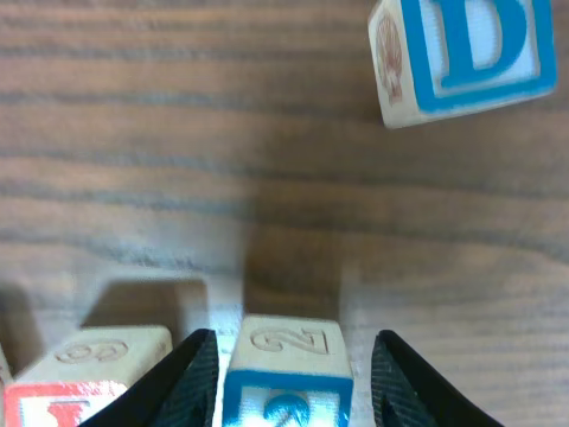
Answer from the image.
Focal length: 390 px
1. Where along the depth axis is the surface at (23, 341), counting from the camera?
11.8 cm
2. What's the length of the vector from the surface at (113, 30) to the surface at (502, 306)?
13.8 cm
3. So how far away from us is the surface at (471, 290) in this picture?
11.4 cm
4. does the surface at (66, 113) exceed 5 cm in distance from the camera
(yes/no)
yes
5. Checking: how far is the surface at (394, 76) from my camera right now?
8.9 cm
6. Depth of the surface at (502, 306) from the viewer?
11.5 cm
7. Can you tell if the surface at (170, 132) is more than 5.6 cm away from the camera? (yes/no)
yes
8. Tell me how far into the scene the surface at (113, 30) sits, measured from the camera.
10.6 cm
